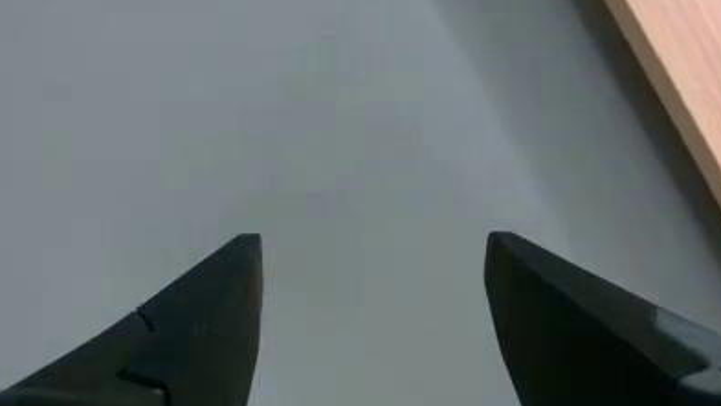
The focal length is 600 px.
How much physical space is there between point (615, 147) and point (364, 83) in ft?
0.428

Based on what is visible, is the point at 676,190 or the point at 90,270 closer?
the point at 90,270

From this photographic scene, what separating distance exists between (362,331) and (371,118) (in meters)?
0.098

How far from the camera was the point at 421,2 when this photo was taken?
288 millimetres

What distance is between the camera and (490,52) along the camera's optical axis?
293 millimetres

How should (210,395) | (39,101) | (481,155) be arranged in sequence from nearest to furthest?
1. (210,395)
2. (39,101)
3. (481,155)

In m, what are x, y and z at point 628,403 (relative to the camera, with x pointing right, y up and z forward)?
(0.030, -0.022, 0.069)

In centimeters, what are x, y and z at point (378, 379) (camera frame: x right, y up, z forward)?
(0.8, -8.0, 27.9)

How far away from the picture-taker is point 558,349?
8.3 cm

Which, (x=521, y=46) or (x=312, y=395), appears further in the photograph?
(x=521, y=46)

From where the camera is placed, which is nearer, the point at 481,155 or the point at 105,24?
the point at 105,24

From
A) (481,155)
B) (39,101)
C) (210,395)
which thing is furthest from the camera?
(481,155)

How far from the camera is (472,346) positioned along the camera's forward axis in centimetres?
28.8

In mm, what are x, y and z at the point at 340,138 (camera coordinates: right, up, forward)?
(-10, 30, 278)

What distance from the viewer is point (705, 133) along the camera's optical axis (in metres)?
0.264

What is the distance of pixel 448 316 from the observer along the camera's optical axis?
28.6 centimetres

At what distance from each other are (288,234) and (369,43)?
0.320 feet

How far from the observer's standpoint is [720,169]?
0.873 feet

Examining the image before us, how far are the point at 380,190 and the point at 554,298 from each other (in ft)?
0.657

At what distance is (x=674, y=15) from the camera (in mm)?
263

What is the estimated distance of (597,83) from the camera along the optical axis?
0.303 meters

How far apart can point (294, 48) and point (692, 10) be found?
0.583ft

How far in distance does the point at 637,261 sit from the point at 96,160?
261 mm
